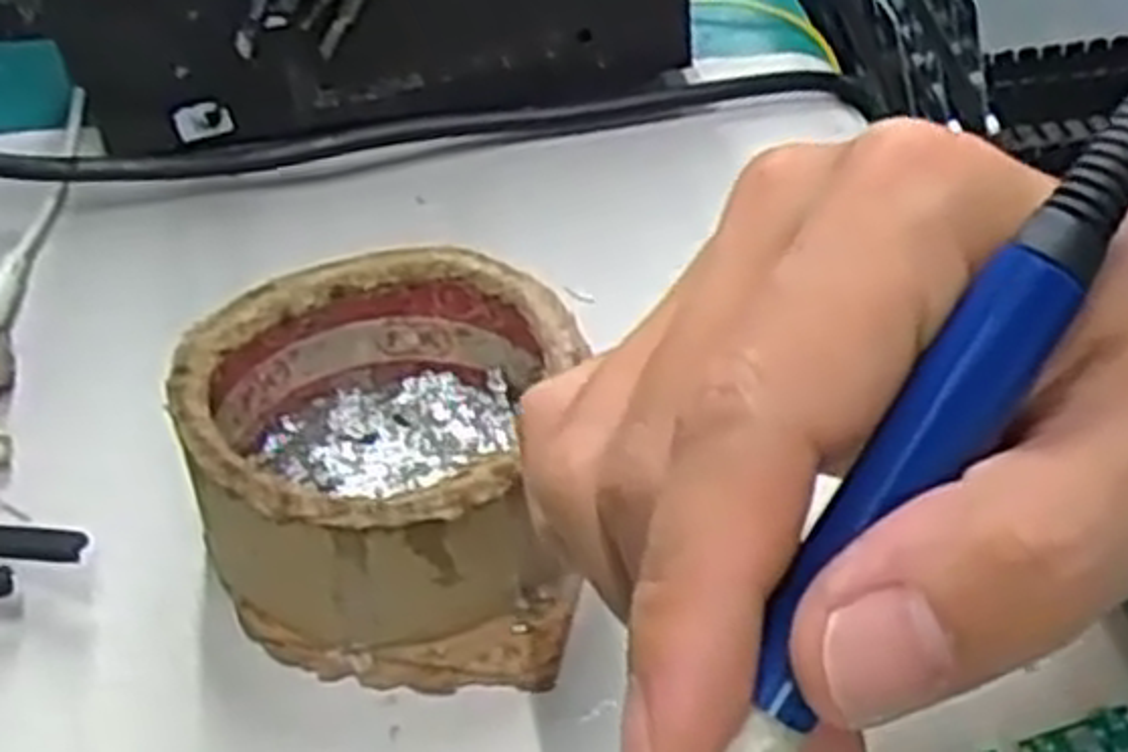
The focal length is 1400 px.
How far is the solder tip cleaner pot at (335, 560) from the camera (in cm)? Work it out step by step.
Endpoints: (376, 251), (379, 690)
Physical span: about 9.4 cm
Span in the image = sqrt((379 - 376)^2 + (690 - 251)^2) = 439 px
Distance = focal length * physical span / span in the image = 1400 * 9.4 / 439 = 30.0 cm
